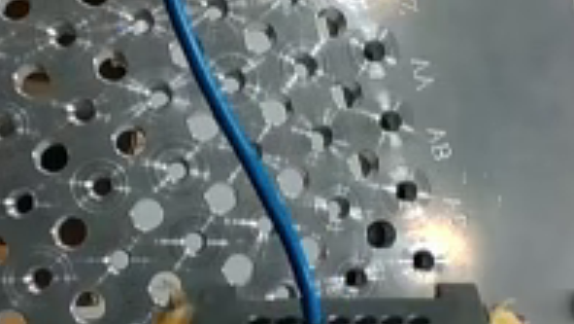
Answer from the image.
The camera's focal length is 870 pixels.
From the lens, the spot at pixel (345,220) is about 0.239 meters away.
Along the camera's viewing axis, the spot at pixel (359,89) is 0.244 meters out.
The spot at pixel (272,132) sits 0.239 meters from the camera.
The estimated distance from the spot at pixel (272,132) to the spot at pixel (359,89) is 0.028 meters.
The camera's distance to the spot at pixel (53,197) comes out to 0.229 meters.
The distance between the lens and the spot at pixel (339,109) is 0.242 meters.
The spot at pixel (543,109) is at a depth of 0.251 meters.
